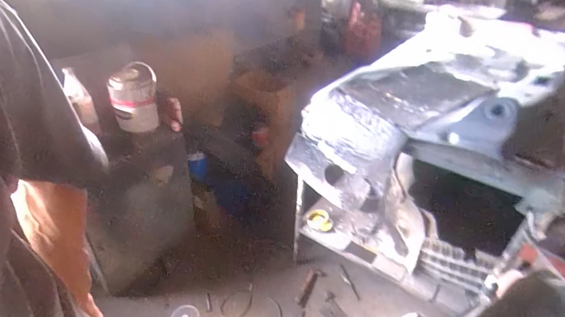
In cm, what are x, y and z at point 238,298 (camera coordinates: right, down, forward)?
(-17.6, 56.6, 135.3)

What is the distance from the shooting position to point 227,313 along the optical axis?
1337 mm

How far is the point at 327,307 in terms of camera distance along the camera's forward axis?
129.9cm

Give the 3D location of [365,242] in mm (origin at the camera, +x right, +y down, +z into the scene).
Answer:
(315, 319, 1267)

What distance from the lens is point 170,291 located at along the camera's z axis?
4.494 ft

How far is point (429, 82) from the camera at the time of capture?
1.12 metres

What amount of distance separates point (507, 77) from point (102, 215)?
1.60m

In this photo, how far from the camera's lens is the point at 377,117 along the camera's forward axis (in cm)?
91.9

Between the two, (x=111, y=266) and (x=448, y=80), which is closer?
(x=448, y=80)

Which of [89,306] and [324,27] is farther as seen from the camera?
[324,27]

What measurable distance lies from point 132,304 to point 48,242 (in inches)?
40.13

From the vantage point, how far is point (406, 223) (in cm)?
116.9

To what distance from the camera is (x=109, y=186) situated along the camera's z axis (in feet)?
4.32

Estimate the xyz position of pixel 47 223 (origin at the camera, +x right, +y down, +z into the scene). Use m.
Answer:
(-0.298, 0.083, 0.426)

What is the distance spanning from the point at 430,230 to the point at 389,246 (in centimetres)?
29.6

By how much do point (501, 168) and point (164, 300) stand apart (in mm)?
1255

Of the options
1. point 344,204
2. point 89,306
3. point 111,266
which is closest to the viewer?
point 89,306

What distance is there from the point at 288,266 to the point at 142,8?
1136 mm

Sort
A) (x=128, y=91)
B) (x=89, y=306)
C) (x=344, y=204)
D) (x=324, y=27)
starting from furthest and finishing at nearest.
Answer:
(x=324, y=27), (x=128, y=91), (x=344, y=204), (x=89, y=306)

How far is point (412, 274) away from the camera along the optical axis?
3.813ft

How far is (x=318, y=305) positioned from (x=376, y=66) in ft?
3.31

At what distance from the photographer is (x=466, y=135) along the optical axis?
0.82 m

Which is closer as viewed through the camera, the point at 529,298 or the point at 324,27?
the point at 529,298
